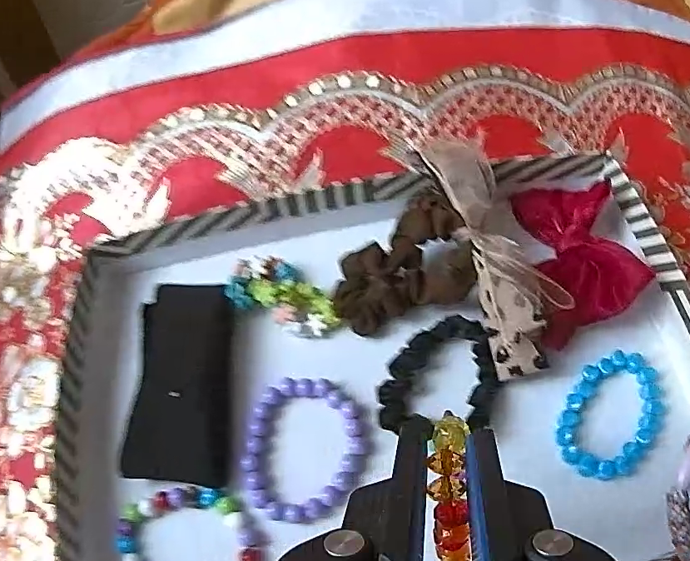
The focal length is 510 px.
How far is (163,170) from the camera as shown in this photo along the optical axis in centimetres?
34.6

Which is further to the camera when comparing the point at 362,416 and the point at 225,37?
the point at 225,37

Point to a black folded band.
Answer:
[182, 396]

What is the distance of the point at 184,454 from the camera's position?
226mm

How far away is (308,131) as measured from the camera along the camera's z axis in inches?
13.27

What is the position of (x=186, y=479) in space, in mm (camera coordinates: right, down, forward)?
(-80, 93, 227)

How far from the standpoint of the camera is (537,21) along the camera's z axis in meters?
0.34

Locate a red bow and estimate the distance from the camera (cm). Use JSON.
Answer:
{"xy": [581, 263], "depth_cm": 25.4}

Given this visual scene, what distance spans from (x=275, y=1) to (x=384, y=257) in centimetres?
25.0

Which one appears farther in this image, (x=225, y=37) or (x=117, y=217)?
(x=225, y=37)

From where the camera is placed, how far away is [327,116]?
13.29 inches

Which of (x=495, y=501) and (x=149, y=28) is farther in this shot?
(x=149, y=28)

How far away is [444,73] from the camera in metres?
0.34

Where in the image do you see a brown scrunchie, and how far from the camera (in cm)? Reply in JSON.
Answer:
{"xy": [389, 279], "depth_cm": 26.7}

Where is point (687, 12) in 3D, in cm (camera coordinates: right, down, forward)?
(31.9, -27.9, 37.5)

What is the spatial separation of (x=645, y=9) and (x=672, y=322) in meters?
0.30

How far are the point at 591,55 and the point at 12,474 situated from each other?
501 millimetres

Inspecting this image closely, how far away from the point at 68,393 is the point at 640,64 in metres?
0.46

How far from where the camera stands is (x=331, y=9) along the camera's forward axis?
0.36 m

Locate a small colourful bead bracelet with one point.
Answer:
(182, 529)

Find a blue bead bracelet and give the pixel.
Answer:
(610, 414)

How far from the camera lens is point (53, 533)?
0.647 feet

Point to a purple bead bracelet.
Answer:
(304, 446)
